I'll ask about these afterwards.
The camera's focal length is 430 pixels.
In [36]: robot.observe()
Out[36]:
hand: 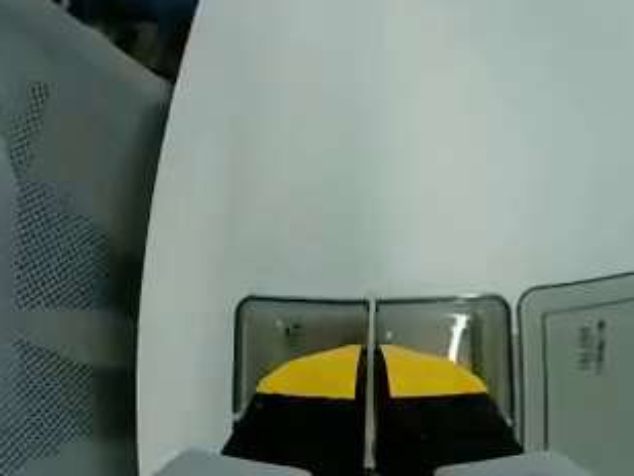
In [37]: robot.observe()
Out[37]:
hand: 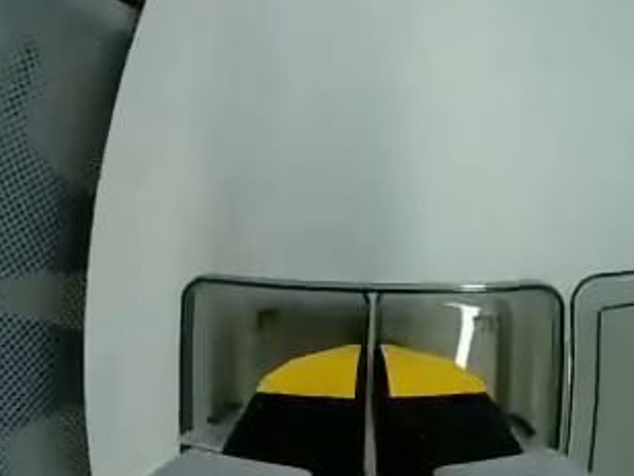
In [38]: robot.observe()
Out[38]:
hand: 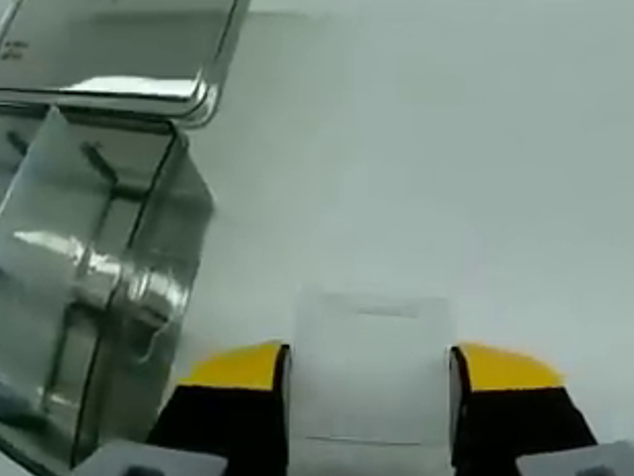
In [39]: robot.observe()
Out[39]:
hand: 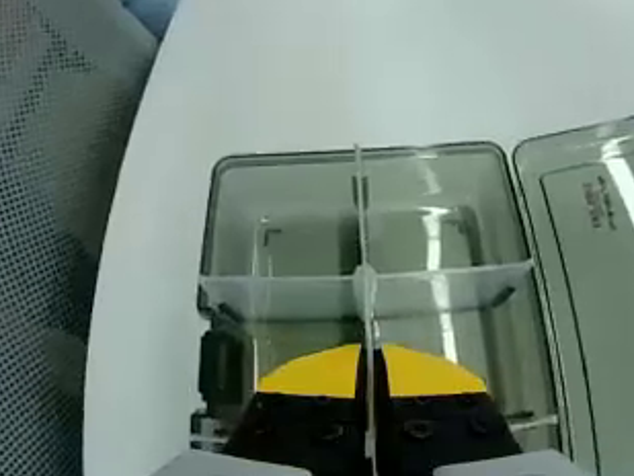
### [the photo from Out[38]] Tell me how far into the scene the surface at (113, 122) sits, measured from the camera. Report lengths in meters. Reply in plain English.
Measured from the camera, the surface at (113, 122) is 0.13 m away.

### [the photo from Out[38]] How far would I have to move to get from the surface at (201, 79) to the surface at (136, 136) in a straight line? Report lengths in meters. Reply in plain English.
Straight-line distance, the surface at (201, 79) to the surface at (136, 136): 0.03 m.

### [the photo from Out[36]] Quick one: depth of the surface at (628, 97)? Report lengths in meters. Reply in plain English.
The camera is separated from the surface at (628, 97) by 0.22 m.

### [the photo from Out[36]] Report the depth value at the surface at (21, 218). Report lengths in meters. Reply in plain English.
The z-distance from the camera to the surface at (21, 218) is 0.21 m.

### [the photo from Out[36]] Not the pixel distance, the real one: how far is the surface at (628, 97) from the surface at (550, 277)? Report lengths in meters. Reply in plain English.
The 3D distance between the surface at (628, 97) and the surface at (550, 277) comes to 0.14 m.

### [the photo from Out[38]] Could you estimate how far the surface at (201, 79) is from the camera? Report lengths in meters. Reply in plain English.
The picture puts the surface at (201, 79) at a depth of 0.14 m.

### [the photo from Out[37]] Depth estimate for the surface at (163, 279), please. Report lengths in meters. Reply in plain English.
Along the camera's viewing axis, the surface at (163, 279) is 0.18 m out.

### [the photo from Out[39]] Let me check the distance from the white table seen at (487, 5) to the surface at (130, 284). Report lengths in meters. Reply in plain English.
The white table seen at (487, 5) and the surface at (130, 284) sit about 0.29 m from each other.

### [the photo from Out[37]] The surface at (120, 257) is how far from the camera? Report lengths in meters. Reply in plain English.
The surface at (120, 257) appears at a camera distance of 0.19 m.

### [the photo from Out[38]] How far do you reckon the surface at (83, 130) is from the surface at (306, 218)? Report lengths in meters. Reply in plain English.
Measured point to point, the surface at (83, 130) and the surface at (306, 218) are 0.09 m apart.

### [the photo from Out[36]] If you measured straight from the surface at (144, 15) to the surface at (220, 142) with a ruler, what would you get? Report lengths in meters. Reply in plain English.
The straight-line distance between the surface at (144, 15) and the surface at (220, 142) is 0.68 m.

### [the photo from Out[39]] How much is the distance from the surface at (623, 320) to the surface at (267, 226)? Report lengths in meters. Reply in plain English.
The surface at (623, 320) and the surface at (267, 226) are 0.16 m apart.

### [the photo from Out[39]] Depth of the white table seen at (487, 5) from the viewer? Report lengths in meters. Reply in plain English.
The scene depth at the white table seen at (487, 5) is 0.26 m.

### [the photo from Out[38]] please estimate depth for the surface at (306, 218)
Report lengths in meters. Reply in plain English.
As far as I can tell, the surface at (306, 218) is 0.16 m from the camera.

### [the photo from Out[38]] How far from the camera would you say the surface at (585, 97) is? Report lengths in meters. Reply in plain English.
In camera coordinates, the surface at (585, 97) has a depth of 0.17 m.

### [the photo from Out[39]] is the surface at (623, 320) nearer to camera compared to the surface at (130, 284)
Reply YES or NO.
YES.

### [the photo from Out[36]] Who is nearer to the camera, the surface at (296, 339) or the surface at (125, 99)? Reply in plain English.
In the depth comparison of the surface at (296, 339) and the surface at (125, 99), the closer one is the surface at (296, 339).

